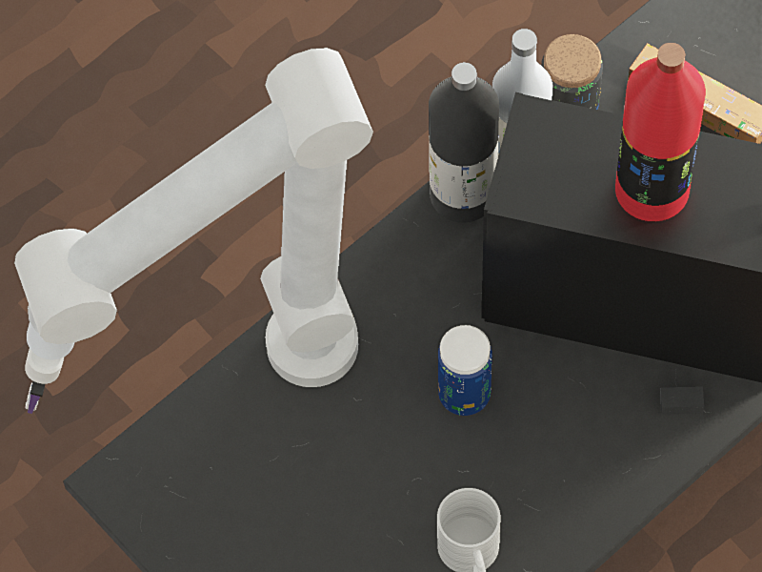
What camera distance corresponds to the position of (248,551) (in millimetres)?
3370

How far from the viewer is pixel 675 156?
10.100ft

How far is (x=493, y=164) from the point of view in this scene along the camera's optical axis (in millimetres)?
3465

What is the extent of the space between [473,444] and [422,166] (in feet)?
3.31

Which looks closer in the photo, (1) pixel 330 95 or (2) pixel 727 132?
(1) pixel 330 95

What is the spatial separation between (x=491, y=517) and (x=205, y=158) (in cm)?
64.6

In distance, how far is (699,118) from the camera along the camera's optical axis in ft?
9.97

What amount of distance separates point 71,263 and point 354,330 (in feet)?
1.78

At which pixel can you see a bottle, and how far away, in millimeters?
(462, 144), 3372 millimeters

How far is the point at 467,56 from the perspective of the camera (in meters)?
4.44

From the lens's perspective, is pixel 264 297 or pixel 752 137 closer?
pixel 752 137

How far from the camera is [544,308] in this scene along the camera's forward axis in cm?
342.0

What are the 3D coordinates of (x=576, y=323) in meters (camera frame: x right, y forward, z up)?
(0.247, 3.436, -0.048)

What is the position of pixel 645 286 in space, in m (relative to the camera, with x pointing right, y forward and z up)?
(0.320, 3.294, -0.001)

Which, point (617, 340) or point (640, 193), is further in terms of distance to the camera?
point (617, 340)

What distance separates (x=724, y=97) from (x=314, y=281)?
2.223 ft

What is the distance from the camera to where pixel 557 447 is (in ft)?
11.22

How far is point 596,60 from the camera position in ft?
11.48
